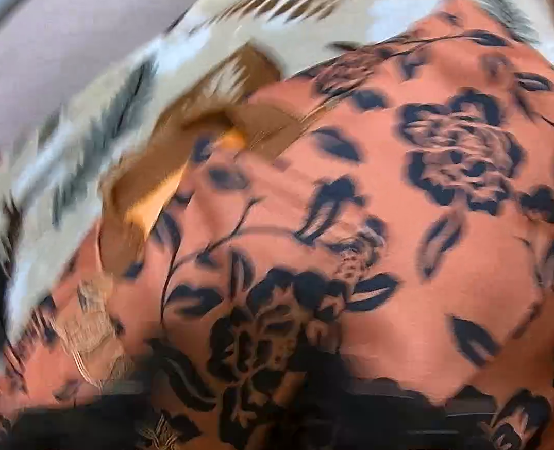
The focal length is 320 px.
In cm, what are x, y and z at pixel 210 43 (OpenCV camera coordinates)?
(-6.1, -18.4, 27.6)

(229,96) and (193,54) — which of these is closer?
(229,96)

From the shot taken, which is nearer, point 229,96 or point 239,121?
point 239,121

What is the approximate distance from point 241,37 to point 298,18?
0.193 ft

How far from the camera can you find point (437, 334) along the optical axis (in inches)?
3.70

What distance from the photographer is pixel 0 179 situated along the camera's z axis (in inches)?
11.10

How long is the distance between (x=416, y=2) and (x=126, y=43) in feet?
1.061

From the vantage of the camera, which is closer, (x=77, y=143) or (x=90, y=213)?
(x=90, y=213)

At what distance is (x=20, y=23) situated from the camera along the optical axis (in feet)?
0.824

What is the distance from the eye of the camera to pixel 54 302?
17.1 cm

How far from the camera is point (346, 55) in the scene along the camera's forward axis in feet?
0.630

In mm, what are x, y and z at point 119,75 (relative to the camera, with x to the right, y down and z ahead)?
(-167, -169, 289)

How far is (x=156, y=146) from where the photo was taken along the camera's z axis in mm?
201

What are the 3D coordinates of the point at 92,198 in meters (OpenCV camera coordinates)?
(-0.154, -0.024, 0.233)

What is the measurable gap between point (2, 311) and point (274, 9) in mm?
419

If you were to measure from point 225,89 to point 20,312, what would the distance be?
0.871 feet

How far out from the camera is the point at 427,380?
3.46 inches

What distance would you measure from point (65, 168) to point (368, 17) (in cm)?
32.7

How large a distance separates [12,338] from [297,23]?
15.52 inches

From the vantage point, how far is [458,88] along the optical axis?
0.475ft

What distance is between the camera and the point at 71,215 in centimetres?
23.5

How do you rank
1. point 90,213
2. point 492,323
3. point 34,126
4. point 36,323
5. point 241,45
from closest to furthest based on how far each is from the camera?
1. point 492,323
2. point 36,323
3. point 90,213
4. point 241,45
5. point 34,126

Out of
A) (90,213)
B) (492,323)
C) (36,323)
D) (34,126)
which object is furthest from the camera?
(34,126)
